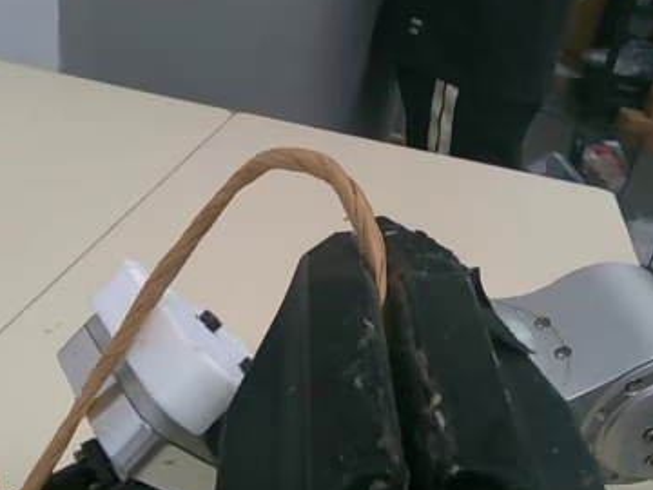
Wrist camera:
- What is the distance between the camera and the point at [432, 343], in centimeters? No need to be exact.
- 7 centimeters
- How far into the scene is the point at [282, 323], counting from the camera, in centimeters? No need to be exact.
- 7 centimeters
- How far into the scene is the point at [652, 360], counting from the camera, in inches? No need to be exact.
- 8 inches
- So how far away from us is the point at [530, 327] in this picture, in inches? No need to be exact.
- 9 inches
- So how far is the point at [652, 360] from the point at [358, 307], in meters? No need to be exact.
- 0.16 meters
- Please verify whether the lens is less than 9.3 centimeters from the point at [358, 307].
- yes
